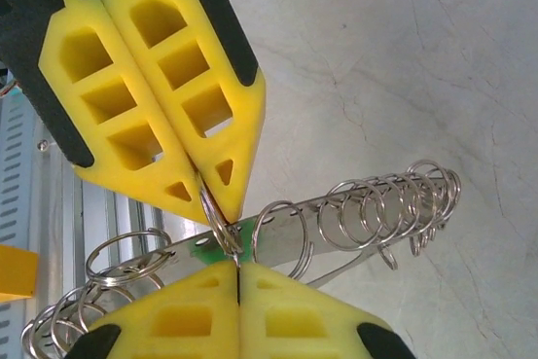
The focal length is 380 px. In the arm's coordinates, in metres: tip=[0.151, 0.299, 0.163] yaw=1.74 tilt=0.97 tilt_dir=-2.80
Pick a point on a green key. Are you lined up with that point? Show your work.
Green key: at (209, 248)
Going straight down, the gripper lands at: (301, 318)
Offset right in the picture ~ -0.010 m
Offset up in the picture ~ 0.011 m
Picture right, in the arm's axes = (cos(yaw), sin(yaw)) = (cos(1.74), sin(1.74)) = (-0.168, 0.986)
Picture up, in the arm's axes = (-sin(yaw), cos(yaw)) = (-0.986, -0.168)
Move = offset right * picture right + offset up * picture up = -0.010 * (-0.168, 0.986) + 0.011 * (-0.986, -0.168) = (-0.009, -0.012) m
Target = tip + move = (0.151, 0.299) + (-0.009, -0.012) = (0.142, 0.287) m
Length of the move = sqrt((-0.009)**2 + (-0.012)**2) = 0.015 m
Lined up (within 0.02 m)? 0.015 < 0.02, so yes
